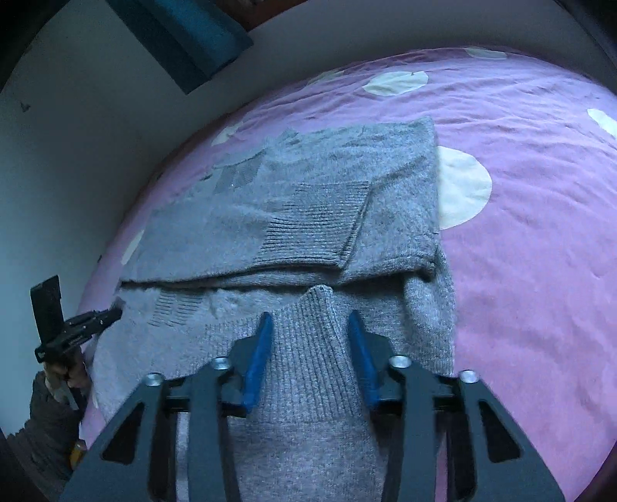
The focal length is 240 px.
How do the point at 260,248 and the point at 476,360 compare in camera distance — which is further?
the point at 260,248

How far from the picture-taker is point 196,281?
0.643ft

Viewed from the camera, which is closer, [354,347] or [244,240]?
[354,347]

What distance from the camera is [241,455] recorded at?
8.9 centimetres

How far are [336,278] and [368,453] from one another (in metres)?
0.094

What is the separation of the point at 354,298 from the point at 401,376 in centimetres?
6.2

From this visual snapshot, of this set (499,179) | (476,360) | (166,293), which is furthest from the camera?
(166,293)

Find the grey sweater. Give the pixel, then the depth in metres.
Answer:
(308,216), 0.169 metres

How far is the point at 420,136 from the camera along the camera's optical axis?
17.2 centimetres

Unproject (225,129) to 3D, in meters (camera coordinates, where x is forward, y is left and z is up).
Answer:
(0.482, 0.205, 0.309)

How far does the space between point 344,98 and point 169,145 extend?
881mm

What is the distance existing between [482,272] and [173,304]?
0.254 meters

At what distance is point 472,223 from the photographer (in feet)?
0.401

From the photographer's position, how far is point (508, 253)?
0.101 m

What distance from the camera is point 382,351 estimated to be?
8.3 cm

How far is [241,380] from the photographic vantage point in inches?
2.80

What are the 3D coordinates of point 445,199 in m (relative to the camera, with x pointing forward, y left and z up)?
(0.141, -0.092, 0.041)

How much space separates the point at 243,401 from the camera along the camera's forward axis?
0.205 feet
